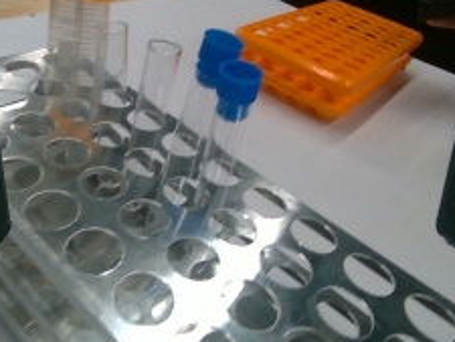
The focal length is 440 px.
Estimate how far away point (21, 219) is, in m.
0.148
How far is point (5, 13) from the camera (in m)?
0.509
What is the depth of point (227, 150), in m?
0.175
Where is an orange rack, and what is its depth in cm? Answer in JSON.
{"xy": [328, 49], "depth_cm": 42.0}
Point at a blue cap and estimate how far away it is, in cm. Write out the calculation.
Position in the image: (221, 45)
Edges: (202, 82), (227, 33)
Apparent span = √((227 - 202)² + (82 - 33)²) = 55 px
Actual span ≈ 2.1 cm
Distance = focal length · actual span / apparent span = 440 · 2.1 / 55 = 16.8 cm
